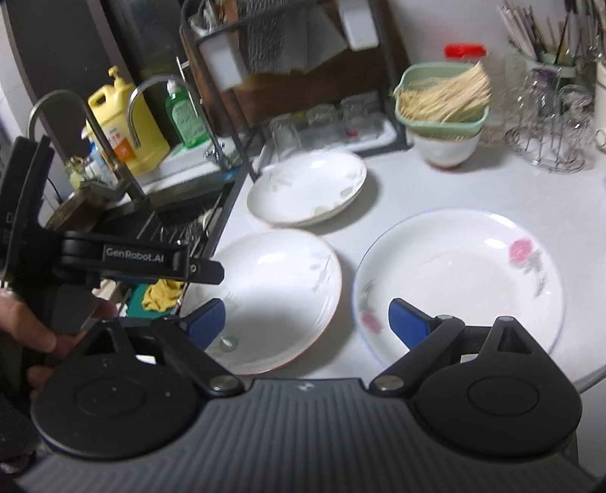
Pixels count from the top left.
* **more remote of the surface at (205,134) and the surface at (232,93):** surface at (205,134)
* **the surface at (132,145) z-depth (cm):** 64
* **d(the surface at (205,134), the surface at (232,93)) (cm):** 26
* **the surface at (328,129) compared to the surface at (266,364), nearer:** surface at (266,364)
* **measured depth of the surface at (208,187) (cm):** 58
